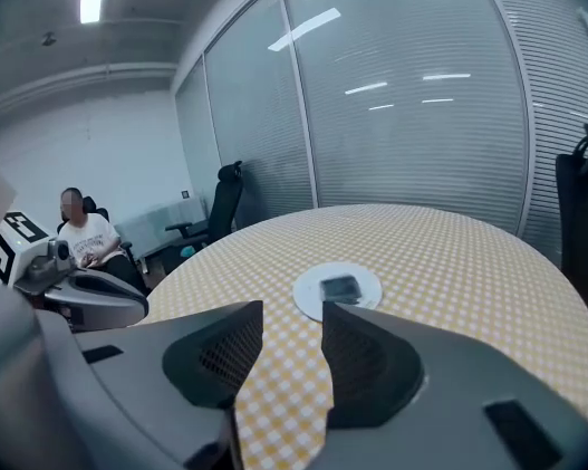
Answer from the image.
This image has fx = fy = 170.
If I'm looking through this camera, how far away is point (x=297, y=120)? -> Close to 86.3 centimeters.
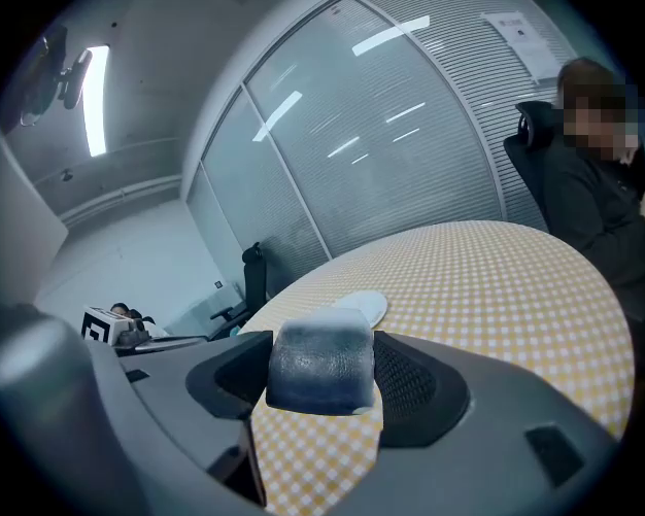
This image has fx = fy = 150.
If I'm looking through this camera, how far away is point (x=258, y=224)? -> Close to 135.1 centimeters.
